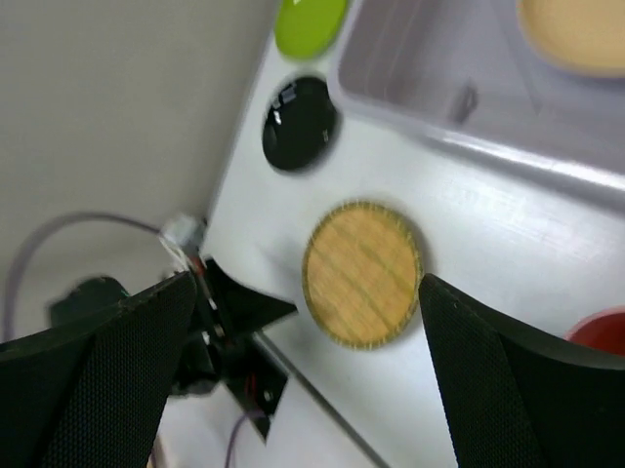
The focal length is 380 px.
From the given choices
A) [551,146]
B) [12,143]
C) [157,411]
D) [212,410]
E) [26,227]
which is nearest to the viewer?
[157,411]

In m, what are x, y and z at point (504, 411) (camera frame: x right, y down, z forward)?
(0.038, 0.037, 0.078)

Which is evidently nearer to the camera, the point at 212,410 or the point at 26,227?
the point at 26,227

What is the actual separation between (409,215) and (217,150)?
45.6 cm

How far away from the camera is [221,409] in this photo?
0.65 m

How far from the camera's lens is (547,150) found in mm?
346

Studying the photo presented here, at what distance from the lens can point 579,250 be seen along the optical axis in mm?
327

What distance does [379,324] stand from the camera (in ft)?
1.44

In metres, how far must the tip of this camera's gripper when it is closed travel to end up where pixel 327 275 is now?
0.36

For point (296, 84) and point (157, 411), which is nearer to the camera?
point (157, 411)

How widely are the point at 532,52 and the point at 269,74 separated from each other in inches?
16.55

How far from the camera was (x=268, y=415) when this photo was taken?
22.27 inches

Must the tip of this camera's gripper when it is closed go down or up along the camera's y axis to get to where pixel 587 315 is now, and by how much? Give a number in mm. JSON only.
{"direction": "down", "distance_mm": 52}

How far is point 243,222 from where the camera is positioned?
66.0 cm

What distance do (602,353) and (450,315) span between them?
40mm

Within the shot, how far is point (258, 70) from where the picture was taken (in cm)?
68.6

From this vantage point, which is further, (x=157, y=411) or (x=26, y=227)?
(x=26, y=227)

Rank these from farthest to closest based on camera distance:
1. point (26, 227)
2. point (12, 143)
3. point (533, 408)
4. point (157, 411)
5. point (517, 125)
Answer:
point (26, 227)
point (12, 143)
point (517, 125)
point (157, 411)
point (533, 408)

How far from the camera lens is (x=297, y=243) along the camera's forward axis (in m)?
0.57

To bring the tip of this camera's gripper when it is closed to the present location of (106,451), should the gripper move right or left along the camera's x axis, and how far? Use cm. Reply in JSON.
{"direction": "left", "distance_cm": 4.4}

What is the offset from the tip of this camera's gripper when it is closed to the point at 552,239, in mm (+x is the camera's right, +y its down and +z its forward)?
(214, -12, 193)

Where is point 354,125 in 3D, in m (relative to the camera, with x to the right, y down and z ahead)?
(0.045, -0.141, 0.510)

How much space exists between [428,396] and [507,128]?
28.8 centimetres

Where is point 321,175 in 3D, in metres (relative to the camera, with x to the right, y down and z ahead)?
(0.001, -0.080, 0.544)

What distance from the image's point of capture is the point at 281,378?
55.1cm

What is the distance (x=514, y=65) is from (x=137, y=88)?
54.7cm

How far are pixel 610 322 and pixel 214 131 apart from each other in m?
0.68
